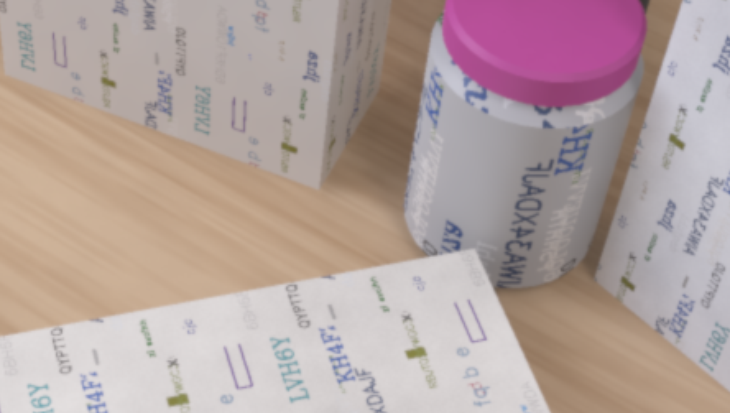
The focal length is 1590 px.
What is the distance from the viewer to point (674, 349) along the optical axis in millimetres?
580

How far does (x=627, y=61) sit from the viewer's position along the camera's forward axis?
0.519 meters

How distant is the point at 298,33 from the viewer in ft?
1.839

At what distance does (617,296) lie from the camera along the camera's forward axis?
1.940 ft

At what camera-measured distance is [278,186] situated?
0.615m

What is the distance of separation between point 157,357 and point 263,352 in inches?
1.41

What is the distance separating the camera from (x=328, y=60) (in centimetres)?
56.4

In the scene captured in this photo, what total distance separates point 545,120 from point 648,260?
0.078m

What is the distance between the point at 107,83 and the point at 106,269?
0.269 ft

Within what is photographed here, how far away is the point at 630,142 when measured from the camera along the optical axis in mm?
648

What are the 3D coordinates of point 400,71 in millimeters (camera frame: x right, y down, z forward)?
(15, -56, 664)

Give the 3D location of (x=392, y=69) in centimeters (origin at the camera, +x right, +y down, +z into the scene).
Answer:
(1.1, -5.7, 66.4)

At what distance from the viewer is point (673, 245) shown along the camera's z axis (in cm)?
55.4
